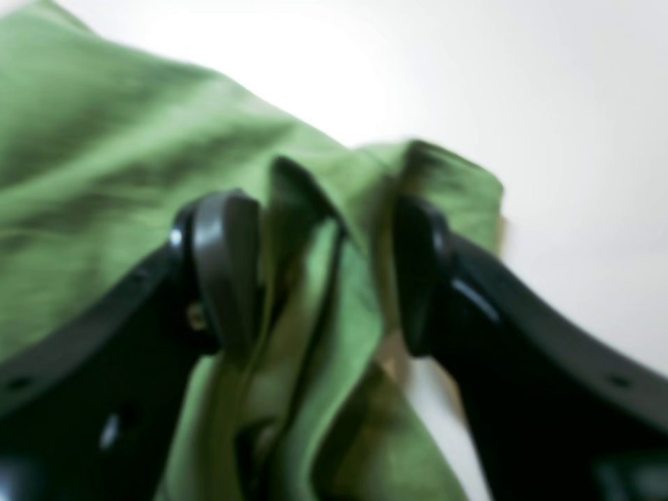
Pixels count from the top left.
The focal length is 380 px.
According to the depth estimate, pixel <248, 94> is 16 cm from the camera.
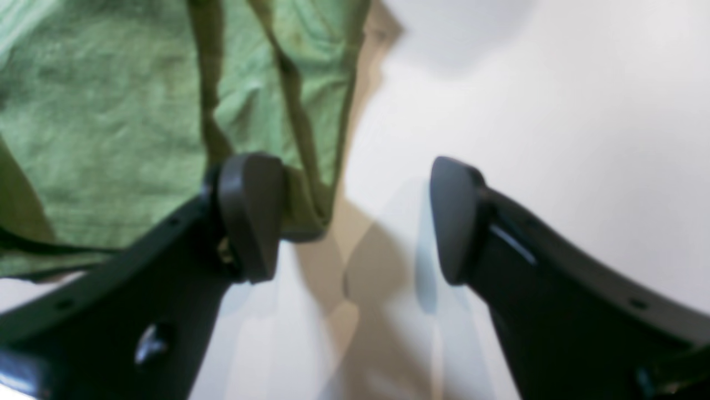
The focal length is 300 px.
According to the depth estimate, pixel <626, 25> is 12 cm from the camera.
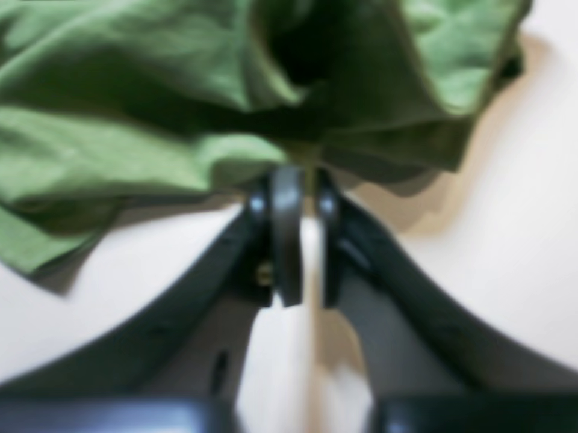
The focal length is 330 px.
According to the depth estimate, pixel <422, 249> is 14 cm from the camera.
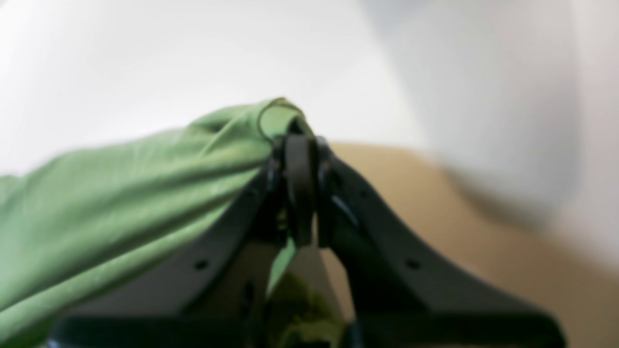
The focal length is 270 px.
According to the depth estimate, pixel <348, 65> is 19 cm from the camera.
